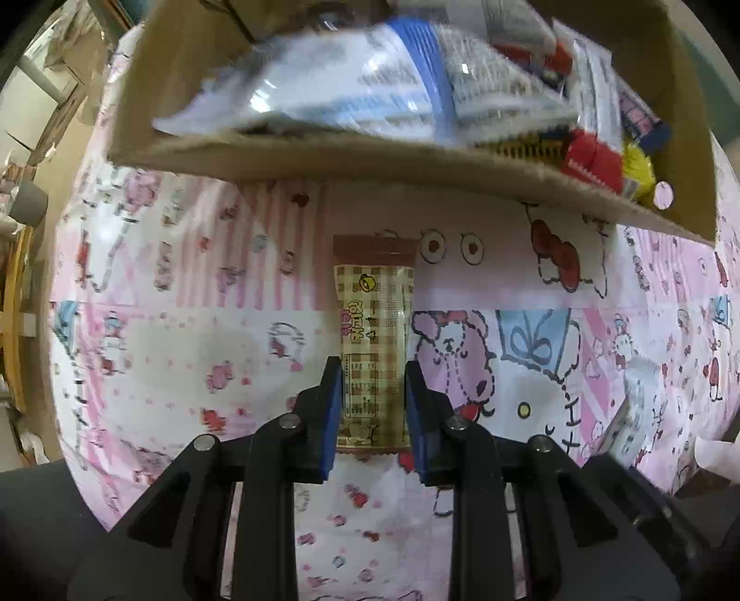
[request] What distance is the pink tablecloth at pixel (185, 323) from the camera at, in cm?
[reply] 12.4 cm
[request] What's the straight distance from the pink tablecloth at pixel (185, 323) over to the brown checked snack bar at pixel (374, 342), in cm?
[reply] 9.8 cm
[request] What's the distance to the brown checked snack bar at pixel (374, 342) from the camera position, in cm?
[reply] 11.5 cm
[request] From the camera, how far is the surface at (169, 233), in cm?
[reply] 13.3 cm
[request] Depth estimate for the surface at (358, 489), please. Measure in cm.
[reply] 12.0 cm
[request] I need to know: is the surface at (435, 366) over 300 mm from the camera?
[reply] No
